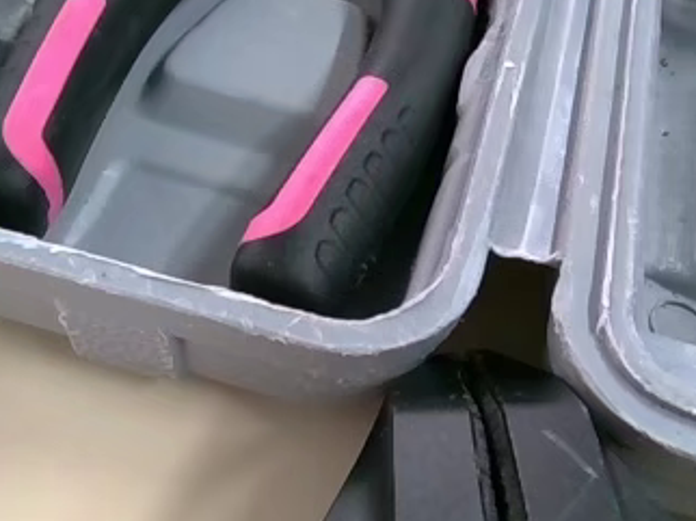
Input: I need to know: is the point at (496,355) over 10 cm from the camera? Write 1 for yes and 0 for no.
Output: 0
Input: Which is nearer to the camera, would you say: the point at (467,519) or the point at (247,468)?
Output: point at (467,519)
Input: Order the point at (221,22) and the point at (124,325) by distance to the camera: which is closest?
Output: point at (124,325)
